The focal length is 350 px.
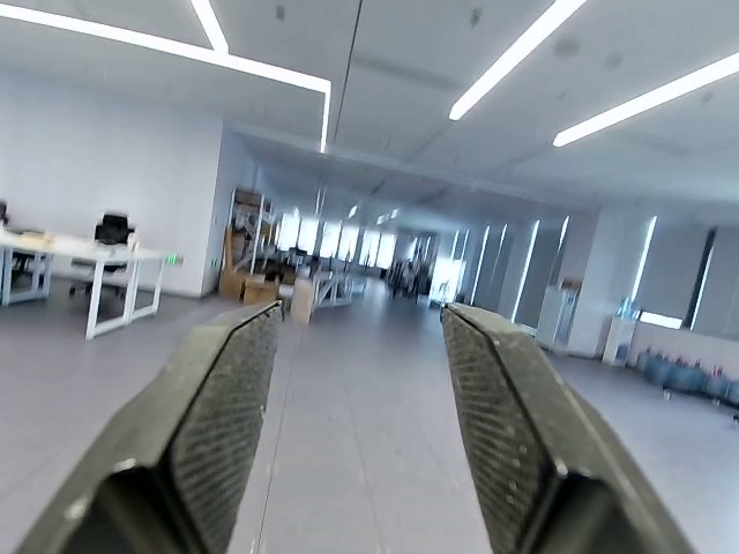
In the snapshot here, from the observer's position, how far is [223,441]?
0.065m

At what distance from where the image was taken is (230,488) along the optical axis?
2.63 inches

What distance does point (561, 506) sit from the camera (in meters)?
0.051

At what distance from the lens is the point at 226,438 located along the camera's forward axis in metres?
0.066

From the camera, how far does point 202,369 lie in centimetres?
6.3

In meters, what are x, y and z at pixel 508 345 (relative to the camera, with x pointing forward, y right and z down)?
(0.068, 0.027, 0.010)

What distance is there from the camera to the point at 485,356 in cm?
6.9

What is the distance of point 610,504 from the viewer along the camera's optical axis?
46mm

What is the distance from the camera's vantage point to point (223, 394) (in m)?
0.066

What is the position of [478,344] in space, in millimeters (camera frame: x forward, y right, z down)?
(72, 23, 10)

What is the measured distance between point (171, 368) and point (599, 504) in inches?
2.80

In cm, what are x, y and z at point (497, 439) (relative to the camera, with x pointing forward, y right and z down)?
(6.4, 2.3, 2.6)

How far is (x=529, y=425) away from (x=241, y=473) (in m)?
0.056

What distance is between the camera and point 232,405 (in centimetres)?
6.9
